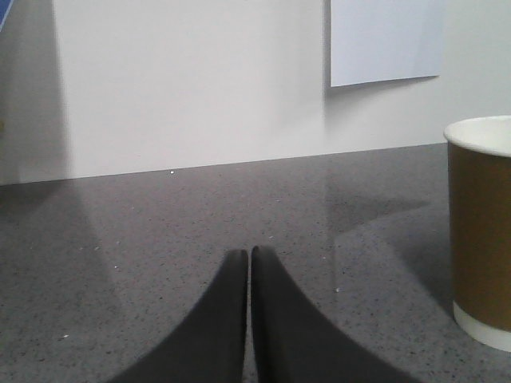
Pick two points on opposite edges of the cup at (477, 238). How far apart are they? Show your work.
Real size ~ 14.6 cm
Edge pixels: (477, 118), (477, 341)
Size in pixels = 341 - 118 = 223 px
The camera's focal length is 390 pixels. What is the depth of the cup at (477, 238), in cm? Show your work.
Depth = focal length * real size / size in pixels = 390 * 14.6 / 223 = 25.5 cm
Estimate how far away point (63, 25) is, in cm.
58.3
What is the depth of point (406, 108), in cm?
65.0
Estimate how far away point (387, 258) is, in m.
0.35
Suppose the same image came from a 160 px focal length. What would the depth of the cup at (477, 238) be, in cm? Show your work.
Depth = focal length * real size / size in pixels = 160 * 14.6 / 223 = 10.5 cm
